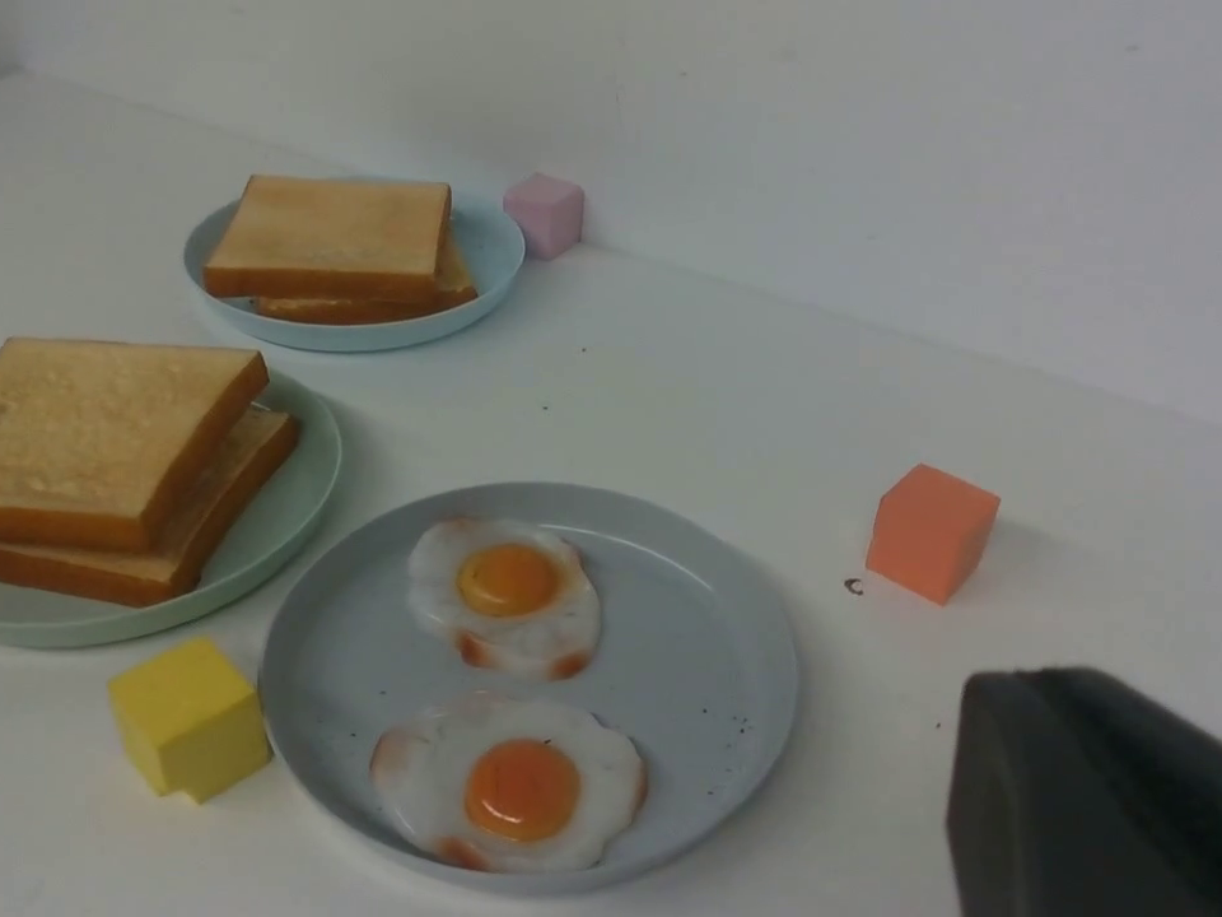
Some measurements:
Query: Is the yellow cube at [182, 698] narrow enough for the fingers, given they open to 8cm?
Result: yes
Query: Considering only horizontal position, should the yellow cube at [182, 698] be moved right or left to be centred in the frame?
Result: right
